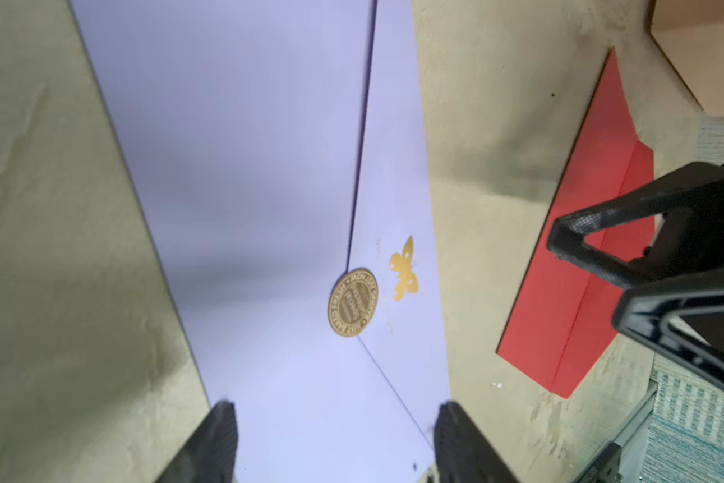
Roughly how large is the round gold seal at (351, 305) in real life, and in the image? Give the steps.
Real span ≈ 2.6 cm
Opposite edges: (344, 336), (361, 268)
Span in the image = √((361 − 344)² + (336 − 268)²) = 70 px
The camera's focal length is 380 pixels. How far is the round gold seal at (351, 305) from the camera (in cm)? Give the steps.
Distance = focal length × real span / span in the image = 380 × 2.6 / 70 = 14.1 cm
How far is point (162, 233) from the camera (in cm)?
9.8
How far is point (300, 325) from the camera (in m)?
0.132
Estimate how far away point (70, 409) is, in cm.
9.2
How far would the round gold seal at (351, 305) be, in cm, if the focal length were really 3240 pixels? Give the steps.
Distance = focal length × real span / span in the image = 3240 × 2.6 / 70 = 120.3 cm
